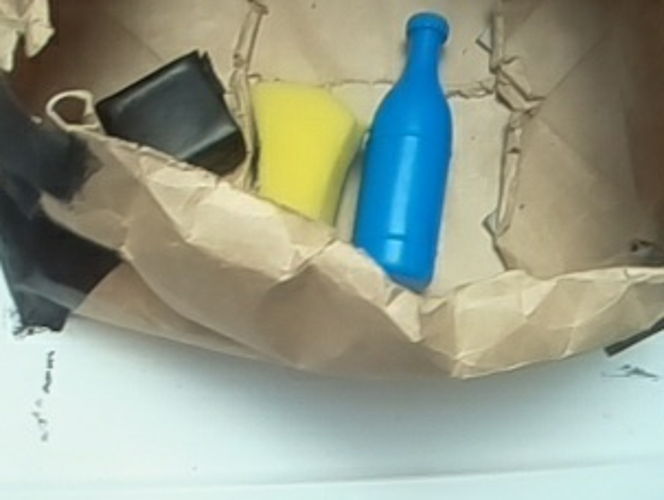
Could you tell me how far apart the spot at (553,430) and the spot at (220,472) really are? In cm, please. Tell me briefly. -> Roughly 13.7 centimetres.
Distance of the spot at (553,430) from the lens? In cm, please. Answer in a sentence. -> The depth is 29.5 centimetres.
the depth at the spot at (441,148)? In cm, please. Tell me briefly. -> Roughly 30.2 centimetres.
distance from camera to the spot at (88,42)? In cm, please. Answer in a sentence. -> It's roughly 31.6 centimetres from the lens.
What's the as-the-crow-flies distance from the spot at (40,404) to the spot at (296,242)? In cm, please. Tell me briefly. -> Estimated: 16.4 centimetres.
